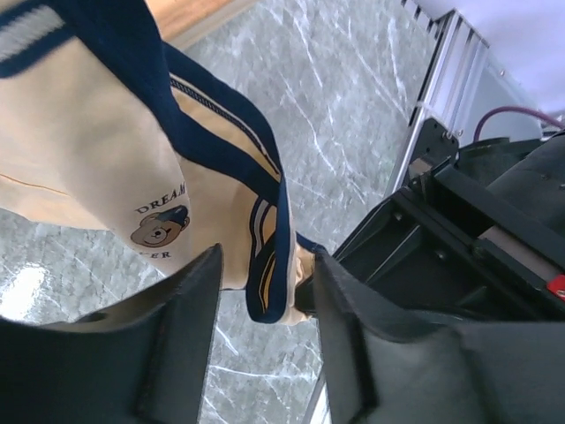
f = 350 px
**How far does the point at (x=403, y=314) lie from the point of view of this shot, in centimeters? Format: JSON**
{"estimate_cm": 8.1}

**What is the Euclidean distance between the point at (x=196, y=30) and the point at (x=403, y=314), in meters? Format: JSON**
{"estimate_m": 0.300}

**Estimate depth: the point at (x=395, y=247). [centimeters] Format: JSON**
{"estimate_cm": 17.1}

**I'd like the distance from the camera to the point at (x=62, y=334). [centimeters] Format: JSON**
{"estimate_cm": 4.2}

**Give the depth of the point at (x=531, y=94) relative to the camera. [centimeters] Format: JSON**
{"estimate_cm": 60.8}

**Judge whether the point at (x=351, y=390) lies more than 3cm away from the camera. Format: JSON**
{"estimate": true}

